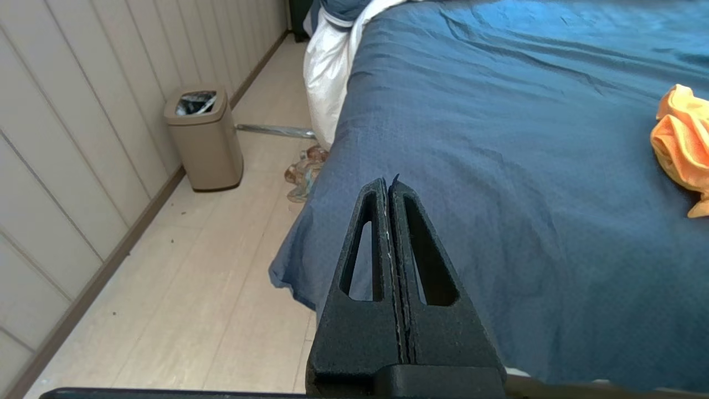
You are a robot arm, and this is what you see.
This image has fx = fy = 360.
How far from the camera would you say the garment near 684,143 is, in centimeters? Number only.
37.1
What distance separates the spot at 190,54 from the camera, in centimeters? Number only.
119.2
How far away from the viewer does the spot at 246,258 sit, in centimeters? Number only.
98.9
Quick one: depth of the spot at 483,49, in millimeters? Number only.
631
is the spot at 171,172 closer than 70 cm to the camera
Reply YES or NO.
NO
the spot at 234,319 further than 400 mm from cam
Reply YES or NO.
YES
